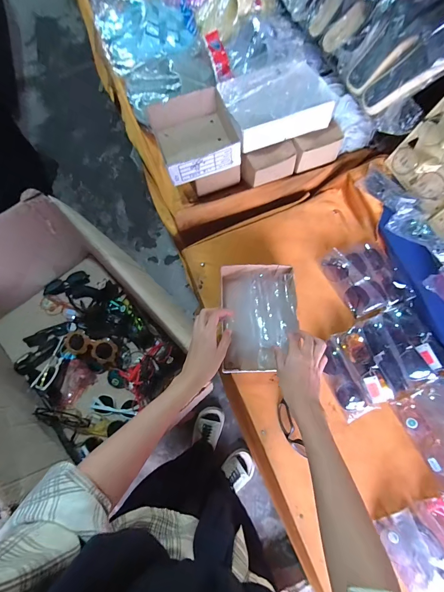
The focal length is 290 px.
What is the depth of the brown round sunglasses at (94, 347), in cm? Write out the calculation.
Edge pixels: (64, 340), (118, 355)
Physical span ≈ 13.9 cm
Span in pixels = √((118 - 64)² + (355 - 340)²) = 56 px
Depth = focal length × physical span / span in pixels = 290 × 13.9 / 56 = 72.0 cm
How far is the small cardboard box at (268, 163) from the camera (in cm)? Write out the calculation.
Edge pixels: (240, 173), (296, 156)
Physical span ≈ 13.3 cm
Span in pixels = √((296 - 240)² + (173 - 156)²) = 59 px
Depth = focal length × physical span / span in pixels = 290 × 13.3 / 59 = 65.4 cm
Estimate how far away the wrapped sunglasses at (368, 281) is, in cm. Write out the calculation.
Edge pixels: (334, 248), (380, 311)
Physical span ≈ 16.6 cm
Span in pixels = √((380 - 334)² + (311 - 248)²) = 78 px
Depth = focal length × physical span / span in pixels = 290 × 16.6 / 78 = 61.7 cm
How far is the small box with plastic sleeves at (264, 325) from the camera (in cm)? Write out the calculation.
Edge pixels: (259, 264), (259, 372)
Physical span ≈ 21.3 cm
Span in pixels = 372 - 264 = 108 px
Depth = focal length × physical span / span in pixels = 290 × 21.3 / 108 = 57.2 cm
